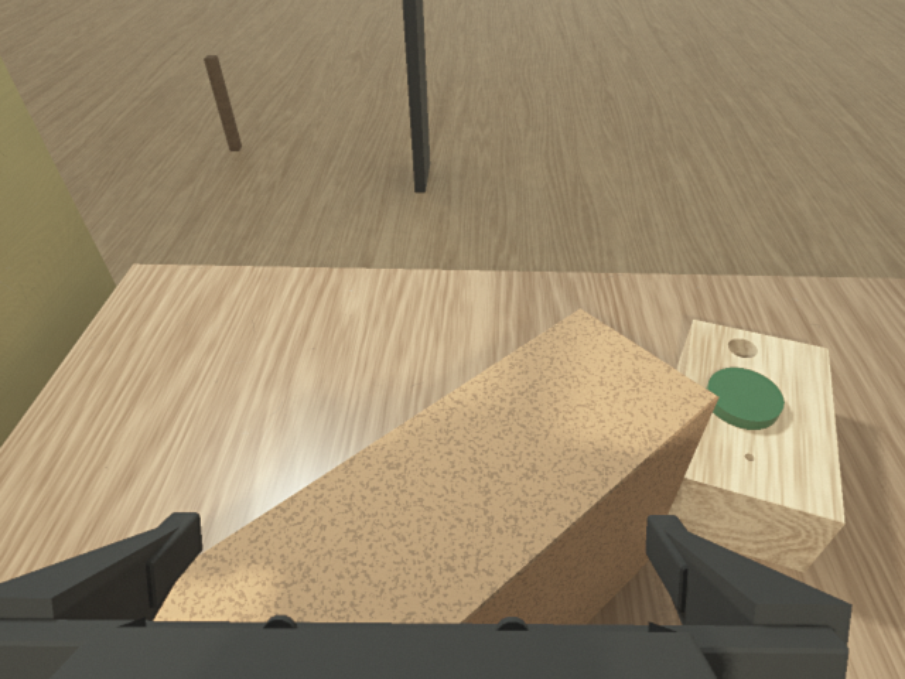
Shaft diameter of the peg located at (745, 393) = 4 cm
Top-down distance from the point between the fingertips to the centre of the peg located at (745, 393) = 23 cm
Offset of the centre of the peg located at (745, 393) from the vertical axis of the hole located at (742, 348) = 5 cm
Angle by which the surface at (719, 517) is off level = 90 degrees
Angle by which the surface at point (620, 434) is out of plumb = 90 degrees
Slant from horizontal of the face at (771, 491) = 0 degrees
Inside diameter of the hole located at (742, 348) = 2 cm
